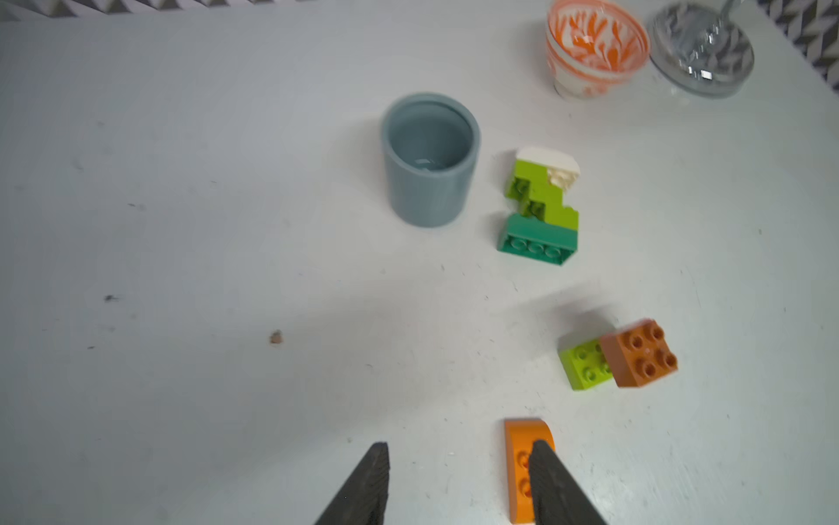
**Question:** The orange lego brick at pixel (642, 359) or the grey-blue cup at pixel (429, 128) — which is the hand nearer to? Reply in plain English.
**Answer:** The closer one is the orange lego brick.

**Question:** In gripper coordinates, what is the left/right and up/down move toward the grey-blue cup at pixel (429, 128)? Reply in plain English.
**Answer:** It's 1.2 cm left and 8.5 cm up.

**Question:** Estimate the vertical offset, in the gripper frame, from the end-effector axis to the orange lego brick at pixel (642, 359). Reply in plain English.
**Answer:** You'd move 3.3 cm down.

